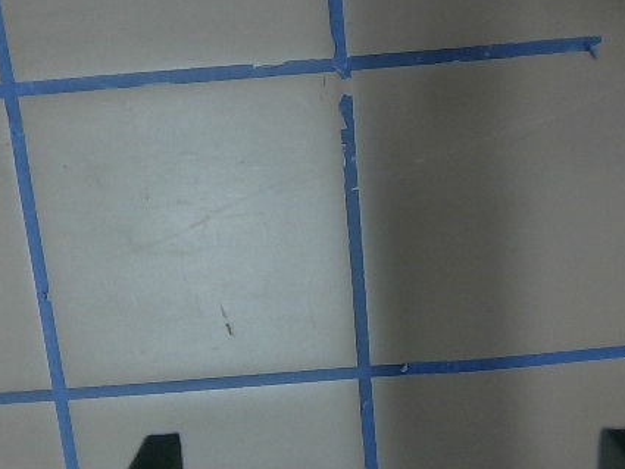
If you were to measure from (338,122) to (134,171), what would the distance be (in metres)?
0.154

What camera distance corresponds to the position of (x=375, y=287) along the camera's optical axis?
52.1 centimetres

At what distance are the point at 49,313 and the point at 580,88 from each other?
42.9cm

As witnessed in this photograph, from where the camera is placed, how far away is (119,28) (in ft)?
1.561

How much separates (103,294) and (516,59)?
0.352 metres

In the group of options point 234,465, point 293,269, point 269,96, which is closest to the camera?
point 269,96

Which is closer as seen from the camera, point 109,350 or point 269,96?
point 269,96

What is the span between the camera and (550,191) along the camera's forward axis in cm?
49.9

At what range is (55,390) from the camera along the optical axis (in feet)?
1.799

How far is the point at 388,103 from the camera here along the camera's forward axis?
1.592 feet

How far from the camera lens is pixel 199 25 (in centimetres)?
47.4

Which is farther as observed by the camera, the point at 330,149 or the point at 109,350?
the point at 109,350

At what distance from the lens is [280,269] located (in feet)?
1.704

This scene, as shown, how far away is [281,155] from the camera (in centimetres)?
49.7

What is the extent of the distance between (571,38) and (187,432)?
0.418 metres

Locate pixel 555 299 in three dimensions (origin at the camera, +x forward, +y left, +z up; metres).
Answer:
(0.520, -0.186, -0.050)

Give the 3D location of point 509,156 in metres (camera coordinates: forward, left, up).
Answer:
(0.493, -0.144, 0.057)

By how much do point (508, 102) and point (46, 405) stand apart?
424mm

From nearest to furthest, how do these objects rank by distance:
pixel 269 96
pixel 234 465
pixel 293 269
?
pixel 269 96 < pixel 293 269 < pixel 234 465

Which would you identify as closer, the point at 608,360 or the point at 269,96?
the point at 269,96

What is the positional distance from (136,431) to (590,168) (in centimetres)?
40.6

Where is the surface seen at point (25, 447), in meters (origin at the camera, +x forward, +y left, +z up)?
(0.561, 0.229, -0.170)

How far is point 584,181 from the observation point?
1.628 feet
